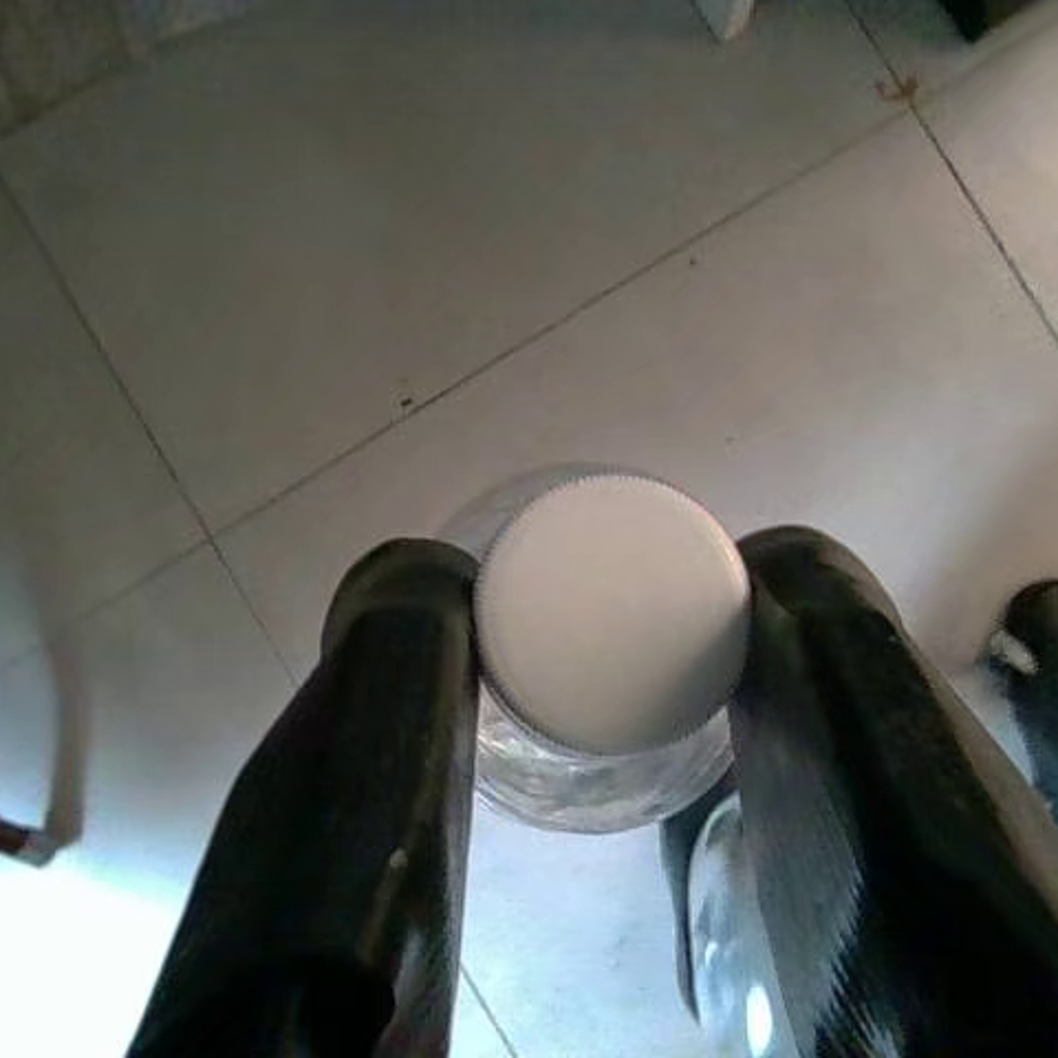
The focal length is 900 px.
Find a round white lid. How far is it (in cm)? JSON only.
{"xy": [611, 585], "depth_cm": 8.7}
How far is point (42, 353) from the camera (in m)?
0.655
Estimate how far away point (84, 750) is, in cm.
65.7
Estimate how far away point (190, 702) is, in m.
0.652
